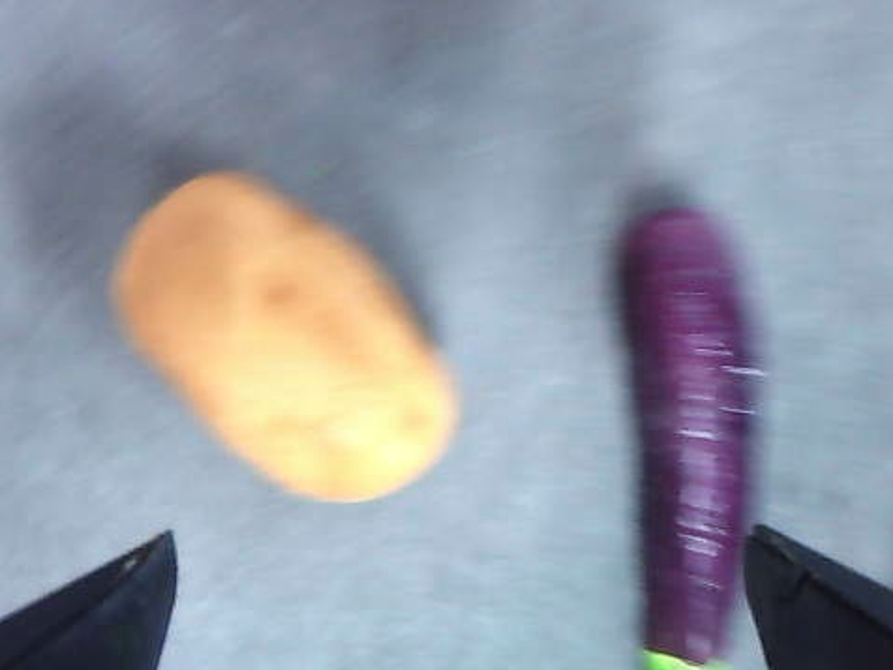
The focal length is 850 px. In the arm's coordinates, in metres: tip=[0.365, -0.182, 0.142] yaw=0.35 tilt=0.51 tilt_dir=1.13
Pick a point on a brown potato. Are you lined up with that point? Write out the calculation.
Brown potato: pixel (284, 333)
Spot straight below the gripper: (333, 491)
Offset right in the picture ≈ -0.015 m
Offset up in the picture ≈ 0.038 m
Picture right, in the arm's axes = (cos(yaw), sin(yaw)) = (cos(0.35), sin(0.35)) = (0.939, 0.343)
Picture up, in the arm's axes = (-sin(yaw), cos(yaw)) = (-0.343, 0.939)
Move = offset right * picture right + offset up * picture up = -0.015 * (0.939, 0.343) + 0.038 * (-0.343, 0.939) = (-0.027, 0.031) m
Target = tip + move = (0.365, -0.182) + (-0.027, 0.031) = (0.338, -0.151) m
Distance to move = sqrt((-0.027)^2 + 0.031^2) = 0.041 m
Lined up (within 0.02 m)? 0.041 >= 0.02, so no
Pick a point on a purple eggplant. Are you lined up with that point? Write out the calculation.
Purple eggplant: pixel (693, 443)
Spot straight below the gripper: (333, 491)
Offset right in the picture ≈ 0.115 m
Offset up in the picture ≈ 0.008 m
Picture right, in the arm's axes = (cos(yaw), sin(yaw)) = (cos(0.35), sin(0.35)) = (0.939, 0.343)
Picture up, in the arm's axes = (-sin(yaw), cos(yaw)) = (-0.343, 0.939)
Move = offset right * picture right + offset up * picture up = 0.115 * (0.939, 0.343) + 0.008 * (-0.343, 0.939) = (0.105, 0.047) m
Target = tip + move = (0.365, -0.182) + (0.105, 0.047) = (0.470, -0.135) m
Distance to move = sqrt(0.105^2 + 0.047^2) = 0.115 m
Lined up (within 0.02 m)? 0.115 >= 0.02, so no
